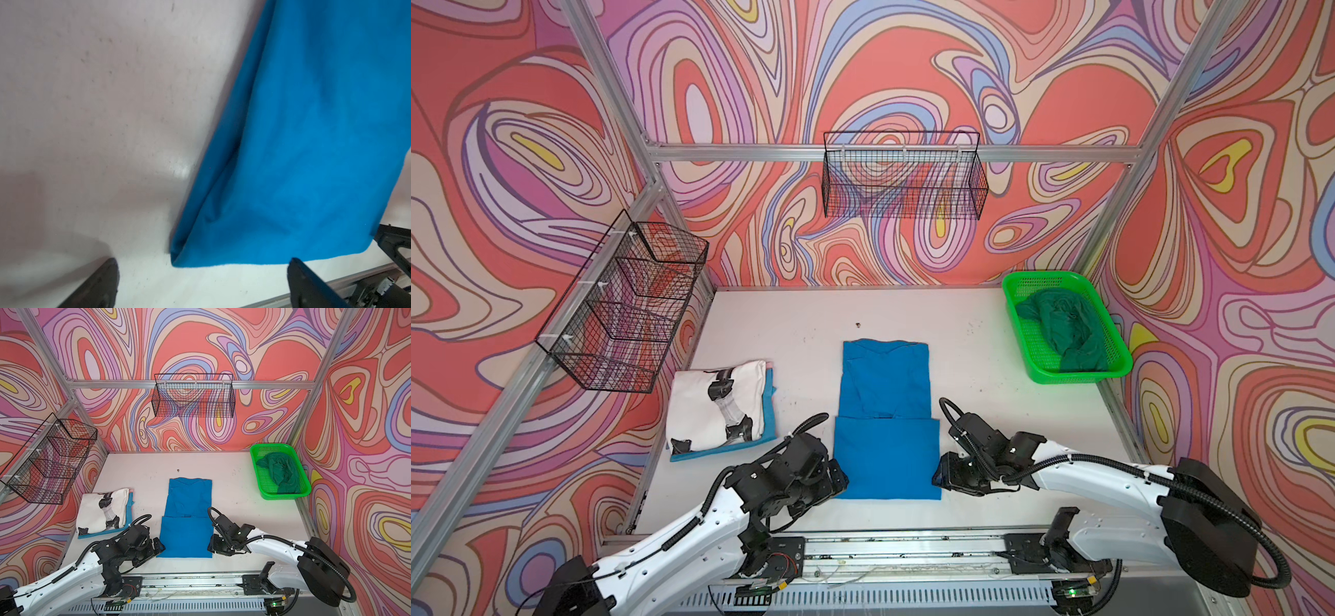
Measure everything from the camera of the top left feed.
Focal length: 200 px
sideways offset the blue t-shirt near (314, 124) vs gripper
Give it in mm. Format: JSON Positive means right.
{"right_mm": 69}
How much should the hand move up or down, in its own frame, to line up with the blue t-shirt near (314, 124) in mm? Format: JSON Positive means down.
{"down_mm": -53}
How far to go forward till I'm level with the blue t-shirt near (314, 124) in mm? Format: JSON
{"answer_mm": 51}
